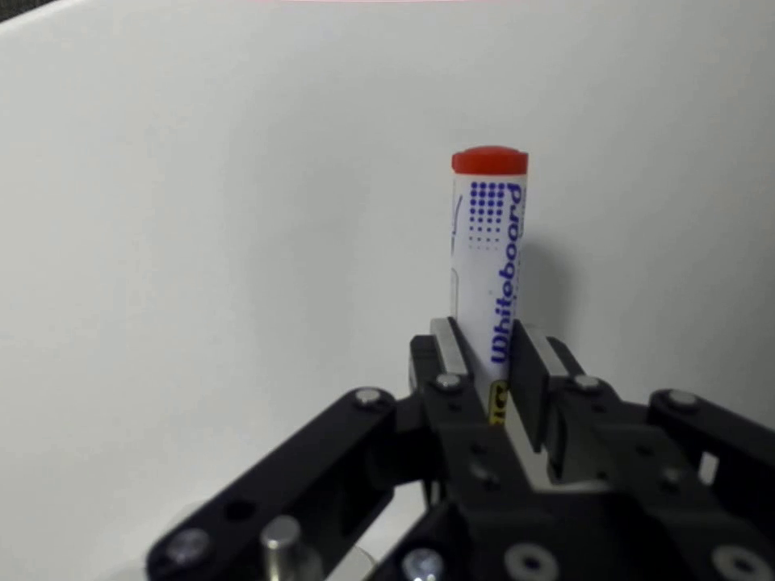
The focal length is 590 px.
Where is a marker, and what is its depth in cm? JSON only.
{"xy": [490, 180], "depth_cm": 15.2}
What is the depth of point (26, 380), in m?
0.221
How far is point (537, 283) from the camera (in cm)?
21.3
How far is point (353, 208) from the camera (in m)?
0.206
